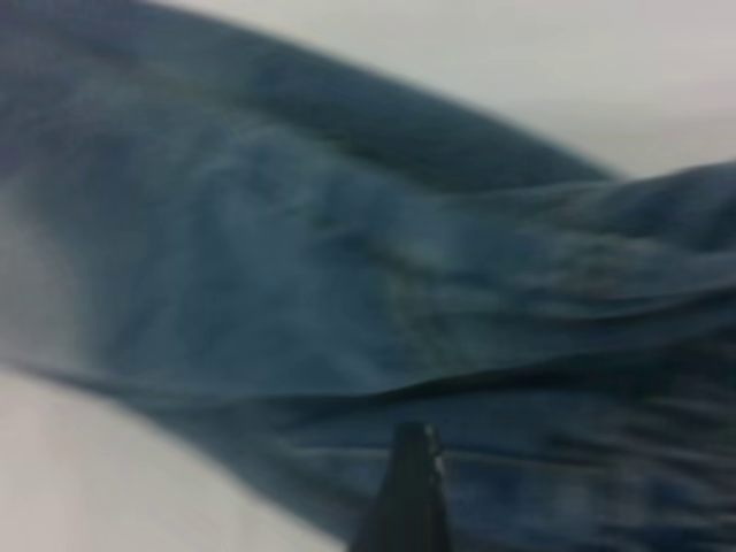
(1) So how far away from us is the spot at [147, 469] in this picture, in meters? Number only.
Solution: 0.28
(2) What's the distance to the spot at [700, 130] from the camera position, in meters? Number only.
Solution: 0.21
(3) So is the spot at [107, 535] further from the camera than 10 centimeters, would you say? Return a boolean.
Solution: True
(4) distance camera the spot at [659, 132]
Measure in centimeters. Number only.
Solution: 22
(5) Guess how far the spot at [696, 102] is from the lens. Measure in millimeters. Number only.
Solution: 214
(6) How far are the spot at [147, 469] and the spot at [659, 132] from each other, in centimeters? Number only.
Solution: 22
